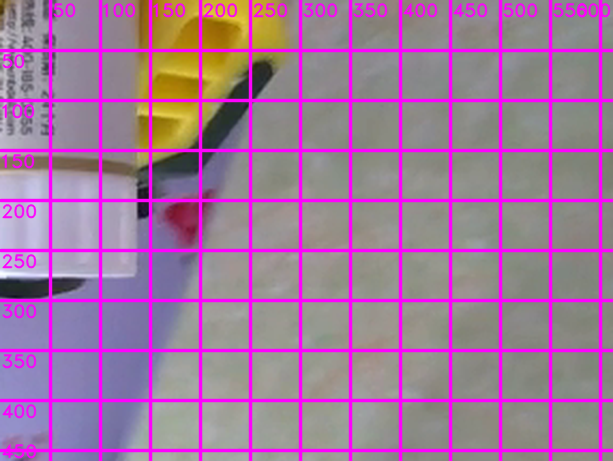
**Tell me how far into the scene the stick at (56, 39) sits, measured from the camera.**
112 millimetres

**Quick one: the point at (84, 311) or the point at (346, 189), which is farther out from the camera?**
The point at (84, 311)

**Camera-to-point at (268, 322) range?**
596 millimetres

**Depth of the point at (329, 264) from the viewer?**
560 millimetres

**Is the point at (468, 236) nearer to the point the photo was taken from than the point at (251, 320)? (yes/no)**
Yes

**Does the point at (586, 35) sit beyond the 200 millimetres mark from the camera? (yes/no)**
Yes

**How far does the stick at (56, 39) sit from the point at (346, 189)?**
463 millimetres

